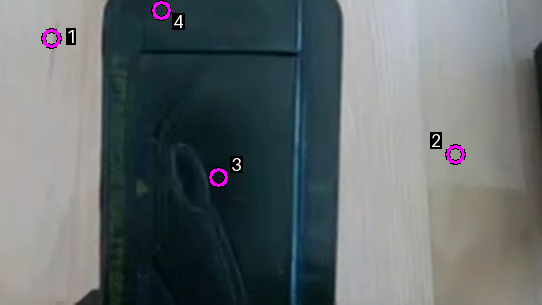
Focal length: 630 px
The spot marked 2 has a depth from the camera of 0.279 m.
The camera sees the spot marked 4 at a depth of 0.080 m.
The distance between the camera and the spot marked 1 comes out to 0.223 m.
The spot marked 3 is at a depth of 0.080 m.
